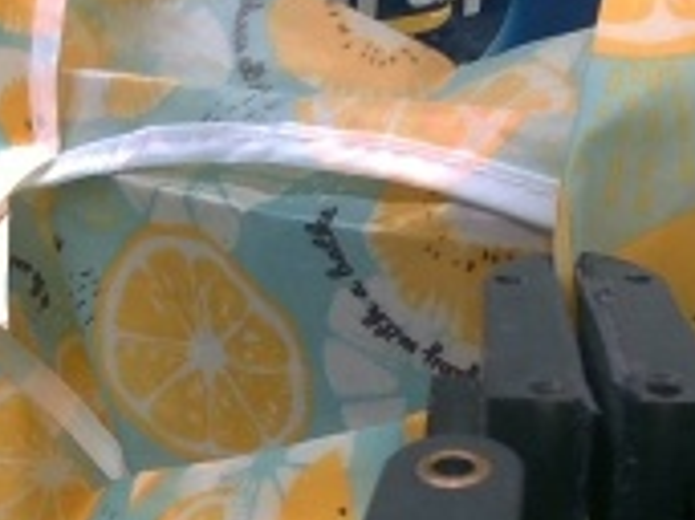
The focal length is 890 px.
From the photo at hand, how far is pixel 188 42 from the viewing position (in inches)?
7.79

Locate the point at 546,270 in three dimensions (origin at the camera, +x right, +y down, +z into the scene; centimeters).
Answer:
(2.7, 0.1, 11.4)

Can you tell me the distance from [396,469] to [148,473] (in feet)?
0.475

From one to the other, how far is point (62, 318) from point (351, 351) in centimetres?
7.4

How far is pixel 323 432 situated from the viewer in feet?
0.578

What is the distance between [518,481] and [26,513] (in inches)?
6.52

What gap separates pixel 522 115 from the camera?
14.4cm

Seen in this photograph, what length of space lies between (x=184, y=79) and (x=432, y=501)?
5.69 inches

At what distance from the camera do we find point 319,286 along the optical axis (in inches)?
6.49

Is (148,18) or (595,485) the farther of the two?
(148,18)

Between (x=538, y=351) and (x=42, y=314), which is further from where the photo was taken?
(x=42, y=314)

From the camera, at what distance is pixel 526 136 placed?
5.47 inches

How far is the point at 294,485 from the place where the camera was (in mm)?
175

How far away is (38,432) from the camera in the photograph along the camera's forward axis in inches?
8.20

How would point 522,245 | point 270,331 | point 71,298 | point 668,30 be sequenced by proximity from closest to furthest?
point 668,30, point 522,245, point 270,331, point 71,298

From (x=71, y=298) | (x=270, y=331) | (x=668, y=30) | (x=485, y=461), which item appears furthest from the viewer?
(x=71, y=298)

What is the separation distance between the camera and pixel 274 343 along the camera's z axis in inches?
6.89

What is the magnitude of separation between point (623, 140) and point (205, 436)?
0.118 m

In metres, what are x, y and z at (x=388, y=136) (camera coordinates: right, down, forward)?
(0.008, -0.021, 0.152)

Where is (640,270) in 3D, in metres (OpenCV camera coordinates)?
(0.036, 0.001, 0.104)

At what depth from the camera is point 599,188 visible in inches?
4.43

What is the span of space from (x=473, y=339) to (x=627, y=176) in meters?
0.049
